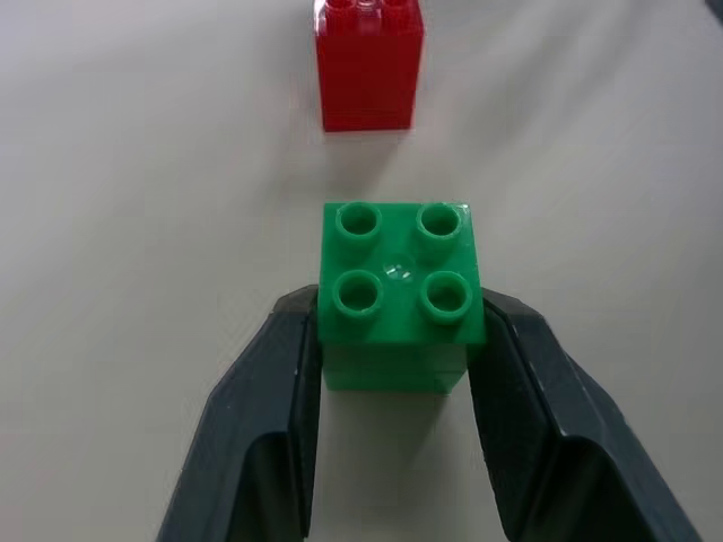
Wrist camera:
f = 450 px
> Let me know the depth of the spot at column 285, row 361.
0.068 metres
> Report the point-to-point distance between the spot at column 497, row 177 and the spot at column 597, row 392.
0.093 metres
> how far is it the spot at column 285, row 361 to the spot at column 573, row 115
0.140 metres
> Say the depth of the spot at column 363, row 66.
0.135 metres
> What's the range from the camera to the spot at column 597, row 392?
0.063 metres
